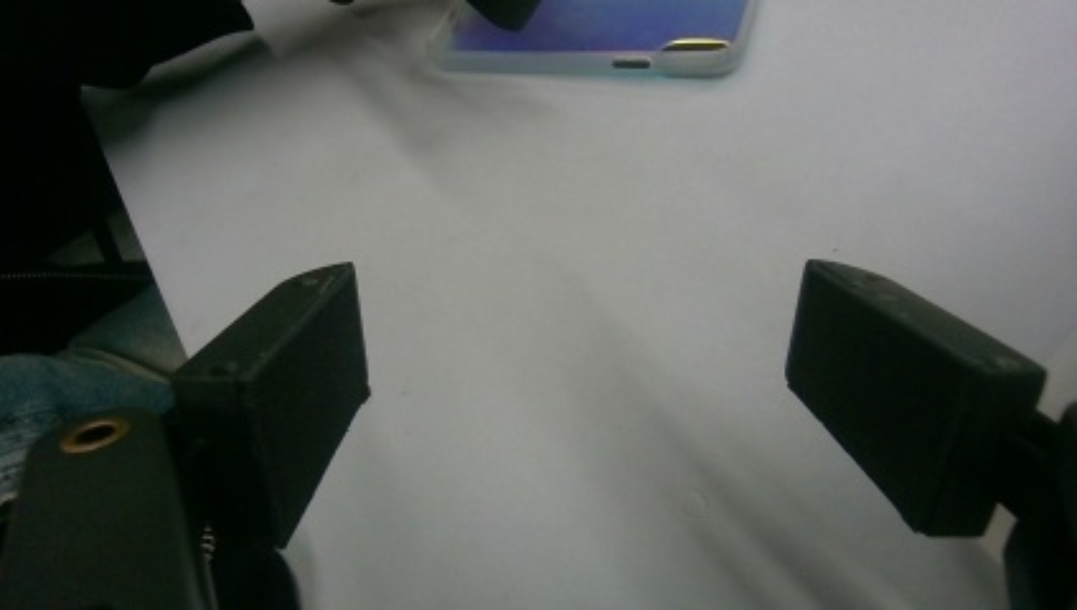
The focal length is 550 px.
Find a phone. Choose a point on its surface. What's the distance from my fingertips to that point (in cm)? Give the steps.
Where the fingertips would meet: pixel (581, 336), depth ≈ 11.2 cm
Phone: pixel (585, 36), depth ≈ 25.4 cm
Forward = object depth - fingertip depth = 25.4 - 11.2 = 14.2 cm
Right of the fingertips ≈ 1.3 cm
Down from the fingertips ≈ -13.0 cm
Total distance = √(forward² + right² + down²) = √(14.2² + 1.3² + (-13.0)²) = 19.3 cm
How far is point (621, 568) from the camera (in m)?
0.14
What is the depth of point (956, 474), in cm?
7.0
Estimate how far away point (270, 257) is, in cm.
22.6
